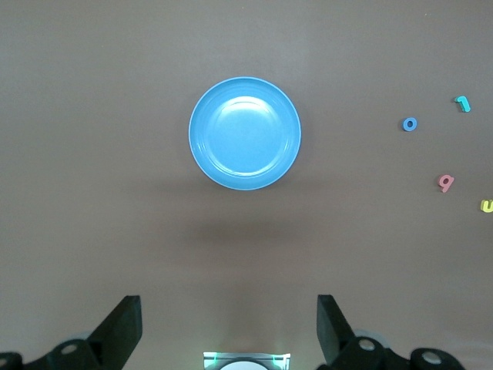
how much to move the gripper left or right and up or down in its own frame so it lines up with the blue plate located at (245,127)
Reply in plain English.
To line the gripper up with the blue plate located at (245,127) in its own frame, it should move 0.3 centimetres to the right and 13.9 centimetres up.
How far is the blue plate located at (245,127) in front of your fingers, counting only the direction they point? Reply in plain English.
Along where the gripper points, the separation between its tips and the blue plate located at (245,127) is 39.1 centimetres.
